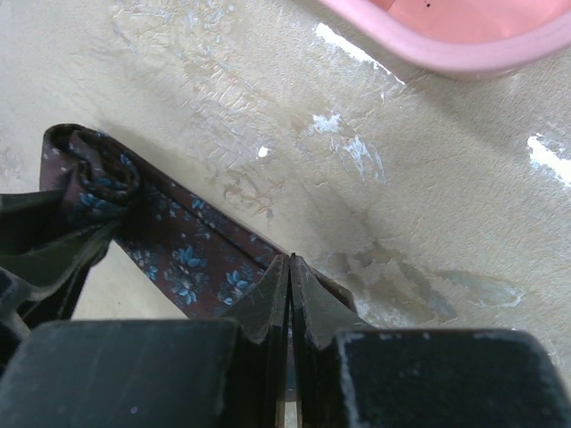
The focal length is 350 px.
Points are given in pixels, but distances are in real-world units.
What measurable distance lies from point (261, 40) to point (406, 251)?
0.124 meters

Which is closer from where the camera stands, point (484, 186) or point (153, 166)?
point (484, 186)

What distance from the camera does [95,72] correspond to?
23.0cm

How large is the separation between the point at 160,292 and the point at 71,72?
164 mm

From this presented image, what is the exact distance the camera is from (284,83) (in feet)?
0.564

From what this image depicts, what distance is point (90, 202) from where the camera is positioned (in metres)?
0.180

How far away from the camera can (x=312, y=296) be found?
0.322 ft

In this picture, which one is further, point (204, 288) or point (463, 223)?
point (204, 288)

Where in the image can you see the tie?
[178, 254]

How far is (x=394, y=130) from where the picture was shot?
6.01 inches

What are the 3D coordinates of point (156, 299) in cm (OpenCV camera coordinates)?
(-9.5, 5.6, 24.5)

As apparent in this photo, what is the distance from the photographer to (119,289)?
262 millimetres

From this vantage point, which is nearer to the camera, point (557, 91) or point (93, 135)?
point (557, 91)

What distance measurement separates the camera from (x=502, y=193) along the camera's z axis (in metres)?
0.139

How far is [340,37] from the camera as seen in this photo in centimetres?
15.6

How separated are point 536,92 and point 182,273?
19.5cm

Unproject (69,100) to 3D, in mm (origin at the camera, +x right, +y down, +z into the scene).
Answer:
(-160, -85, 248)

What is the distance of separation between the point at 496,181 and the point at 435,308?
0.061 m
